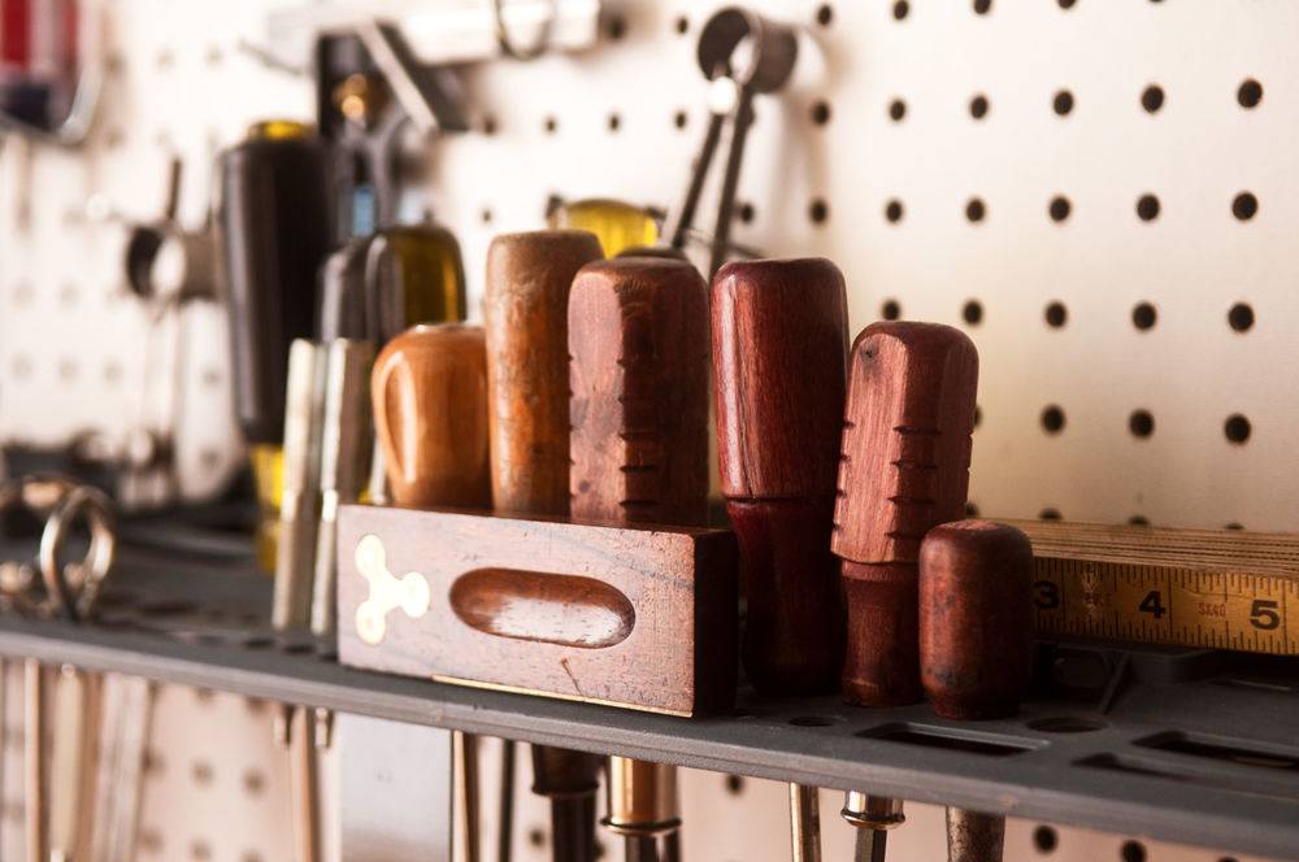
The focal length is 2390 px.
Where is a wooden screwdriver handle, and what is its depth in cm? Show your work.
Location: (782, 461)
Opposite edges: (774, 262), (794, 691)
Span in pixels = sqrt((794 - 774)**2 + (691 - 262)**2) = 429 px
Real span ~ 9.3 cm
Distance from the camera = focal length * real span / span in pixels = 2390 * 9.3 / 429 = 51.8 cm
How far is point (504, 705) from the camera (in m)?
0.533
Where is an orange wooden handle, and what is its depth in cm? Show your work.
Location: (434, 416)
Opposite edges: (429, 326), (439, 505)
Span in pixels = sqrt((439 - 429)**2 + (505 - 326)**2) = 179 px
Real span ~ 4.3 cm
Distance from the camera = focal length * real span / span in pixels = 2390 * 4.3 / 179 = 57.4 cm
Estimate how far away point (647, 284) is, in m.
0.524
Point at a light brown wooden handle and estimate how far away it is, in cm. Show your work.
Location: (530, 366)
Opposite edges: (525, 512), (535, 231)
Span in pixels = sqrt((535 - 525)**2 + (512 - 231)**2) = 281 px
Real span ~ 6.5 cm
Distance from the camera = focal length * real span / span in pixels = 2390 * 6.5 / 281 = 55.3 cm
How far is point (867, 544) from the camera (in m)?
0.504
